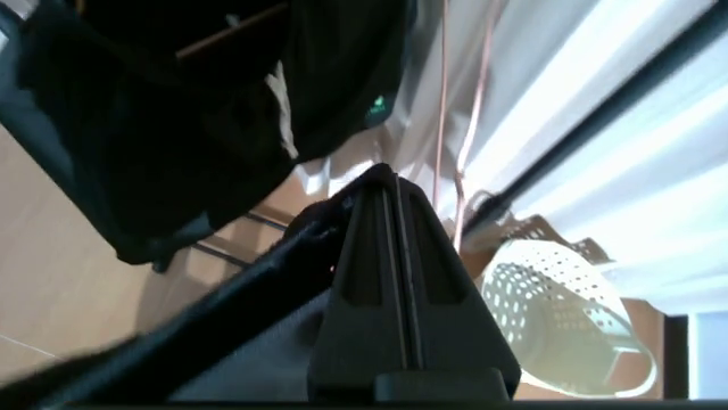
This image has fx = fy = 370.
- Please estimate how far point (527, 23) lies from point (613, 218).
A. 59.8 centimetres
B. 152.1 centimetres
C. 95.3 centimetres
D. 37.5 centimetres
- A.
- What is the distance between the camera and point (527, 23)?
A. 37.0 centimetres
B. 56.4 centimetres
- B.
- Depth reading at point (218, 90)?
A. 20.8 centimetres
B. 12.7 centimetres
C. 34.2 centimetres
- C.
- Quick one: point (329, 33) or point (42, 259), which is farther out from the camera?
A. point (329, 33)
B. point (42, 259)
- B.
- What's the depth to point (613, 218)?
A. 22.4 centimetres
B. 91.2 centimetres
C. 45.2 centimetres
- B.
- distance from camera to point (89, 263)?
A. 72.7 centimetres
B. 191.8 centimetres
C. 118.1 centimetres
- C.
